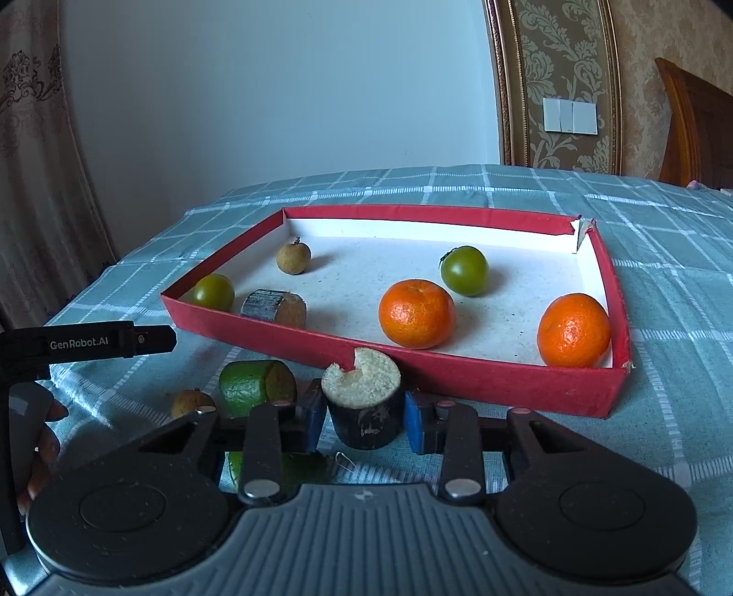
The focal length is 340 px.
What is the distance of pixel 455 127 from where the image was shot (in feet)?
2.556

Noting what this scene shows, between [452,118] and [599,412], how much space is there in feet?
2.740

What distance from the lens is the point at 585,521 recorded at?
0.132 ft

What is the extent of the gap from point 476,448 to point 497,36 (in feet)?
2.866

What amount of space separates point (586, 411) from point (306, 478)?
135 mm

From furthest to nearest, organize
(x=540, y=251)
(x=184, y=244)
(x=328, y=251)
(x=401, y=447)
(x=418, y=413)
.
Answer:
(x=184, y=244)
(x=328, y=251)
(x=540, y=251)
(x=401, y=447)
(x=418, y=413)

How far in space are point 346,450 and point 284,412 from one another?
0.068 meters

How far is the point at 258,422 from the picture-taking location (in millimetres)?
82

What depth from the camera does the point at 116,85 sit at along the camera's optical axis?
66.7 centimetres

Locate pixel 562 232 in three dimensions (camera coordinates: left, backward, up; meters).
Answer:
(-0.177, -0.264, 0.065)

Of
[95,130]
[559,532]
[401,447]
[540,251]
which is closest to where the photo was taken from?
[559,532]

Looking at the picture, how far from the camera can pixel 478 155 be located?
2.678ft

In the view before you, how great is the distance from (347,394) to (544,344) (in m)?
0.105

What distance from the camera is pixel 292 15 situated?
0.618 m

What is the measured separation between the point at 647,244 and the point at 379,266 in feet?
0.966

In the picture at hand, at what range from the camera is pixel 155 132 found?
2.524ft

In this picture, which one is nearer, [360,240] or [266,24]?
[360,240]

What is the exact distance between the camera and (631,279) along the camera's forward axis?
0.224 m

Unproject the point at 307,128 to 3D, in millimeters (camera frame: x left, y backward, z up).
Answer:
(143, -791, 456)

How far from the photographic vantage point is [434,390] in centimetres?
16.8

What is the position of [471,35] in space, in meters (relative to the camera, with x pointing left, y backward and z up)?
(-0.273, -0.634, 0.684)

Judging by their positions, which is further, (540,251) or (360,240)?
(360,240)

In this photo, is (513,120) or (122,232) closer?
(513,120)
